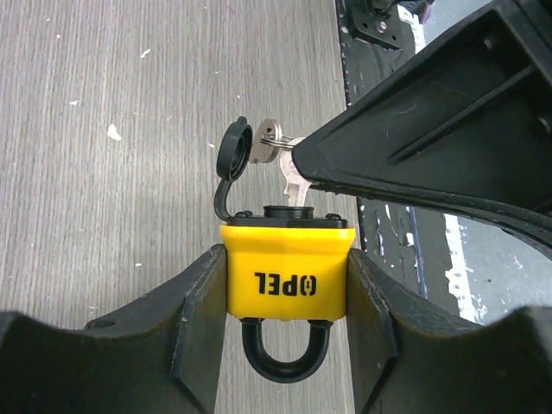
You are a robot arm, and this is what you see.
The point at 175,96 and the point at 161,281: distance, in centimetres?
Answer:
12.7
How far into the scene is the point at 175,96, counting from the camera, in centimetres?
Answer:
26.3
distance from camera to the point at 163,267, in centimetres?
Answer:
22.9
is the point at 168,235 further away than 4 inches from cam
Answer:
yes
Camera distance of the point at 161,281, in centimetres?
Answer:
22.6
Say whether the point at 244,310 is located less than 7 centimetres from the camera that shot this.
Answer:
no
